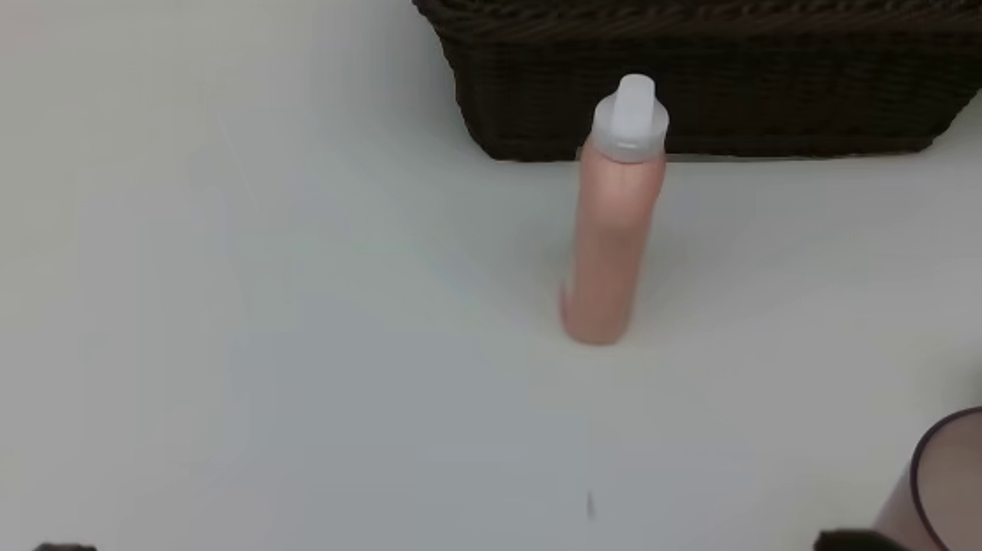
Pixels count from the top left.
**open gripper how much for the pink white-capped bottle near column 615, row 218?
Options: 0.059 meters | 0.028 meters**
0.028 meters

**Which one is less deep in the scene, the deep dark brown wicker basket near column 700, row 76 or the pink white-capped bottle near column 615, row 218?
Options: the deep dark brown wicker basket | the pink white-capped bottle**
the pink white-capped bottle

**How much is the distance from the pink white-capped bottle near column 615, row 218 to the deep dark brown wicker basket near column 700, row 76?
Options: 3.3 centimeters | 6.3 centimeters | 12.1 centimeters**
12.1 centimeters

